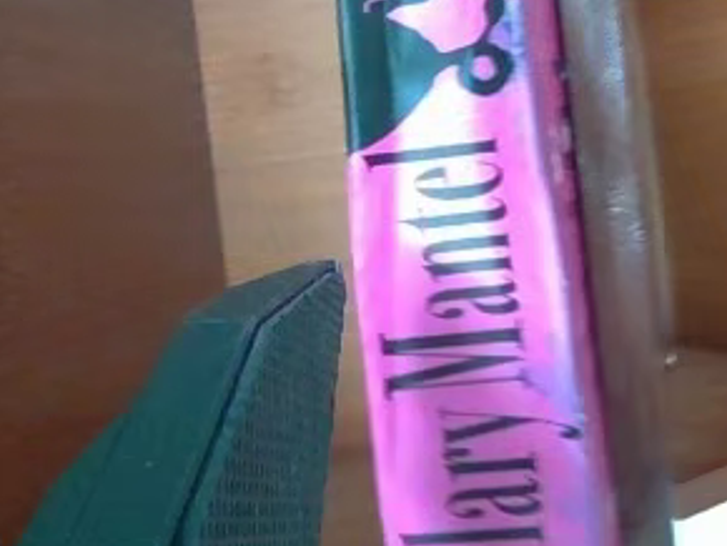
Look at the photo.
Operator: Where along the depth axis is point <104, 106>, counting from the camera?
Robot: 9.9 inches.
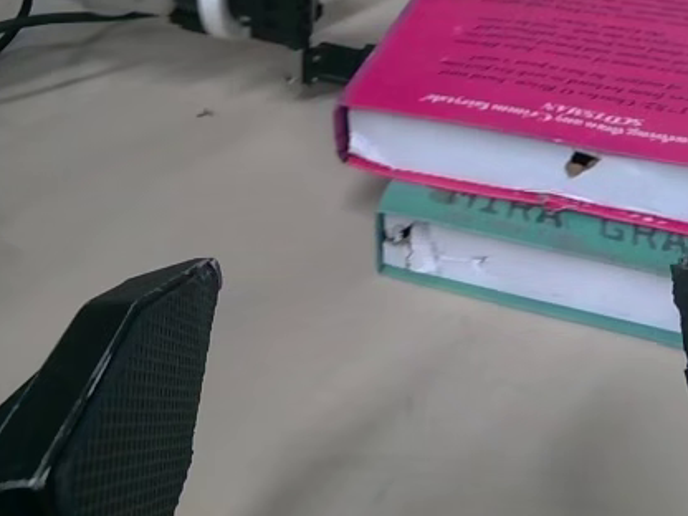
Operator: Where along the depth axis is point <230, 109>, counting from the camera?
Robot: 13.2 inches.
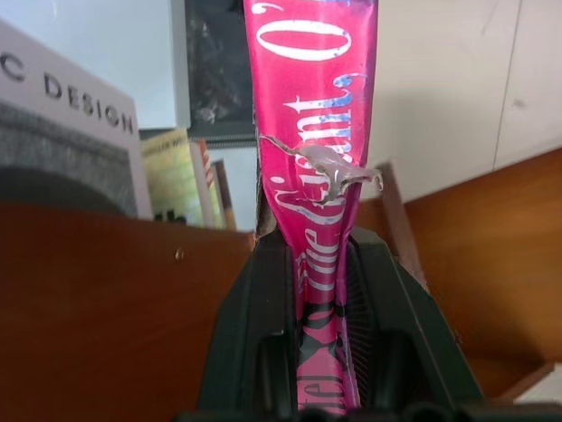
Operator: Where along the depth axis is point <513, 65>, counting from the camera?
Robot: 11.4 inches.
